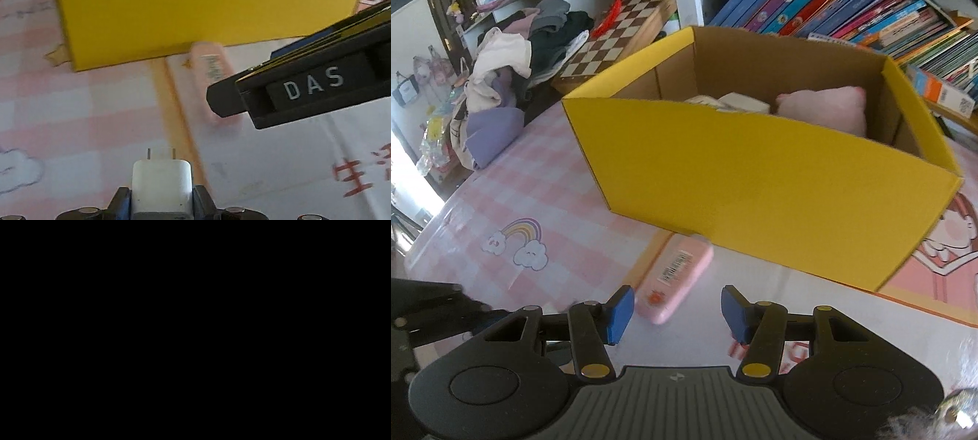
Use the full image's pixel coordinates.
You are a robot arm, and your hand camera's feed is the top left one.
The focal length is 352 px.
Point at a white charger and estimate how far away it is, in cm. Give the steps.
Pixel: (162, 199)
Edge pixels: (131, 193), (192, 193)
Apparent span = 192 - 131 = 61 px
Actual span: about 2.5 cm
Distance = focal length * actual span / apparent span = 352 * 2.5 / 61 = 14.4 cm
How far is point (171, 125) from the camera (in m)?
0.216
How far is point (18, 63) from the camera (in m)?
0.253
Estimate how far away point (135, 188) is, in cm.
14.1
